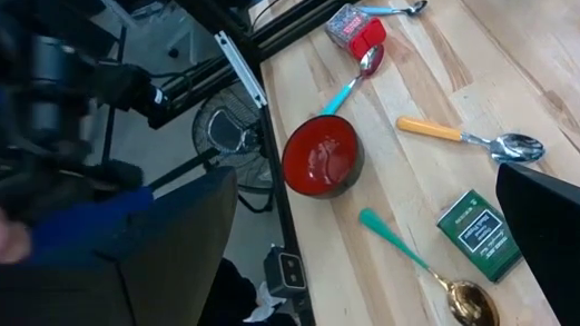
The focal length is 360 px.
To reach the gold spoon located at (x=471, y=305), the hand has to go right.
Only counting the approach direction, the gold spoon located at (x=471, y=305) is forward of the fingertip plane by 6.9 inches.
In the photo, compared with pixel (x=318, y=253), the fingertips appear higher.
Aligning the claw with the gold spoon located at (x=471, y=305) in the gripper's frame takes 4.7 inches to the right and 9.4 inches down.
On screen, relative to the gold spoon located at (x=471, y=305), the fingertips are higher.
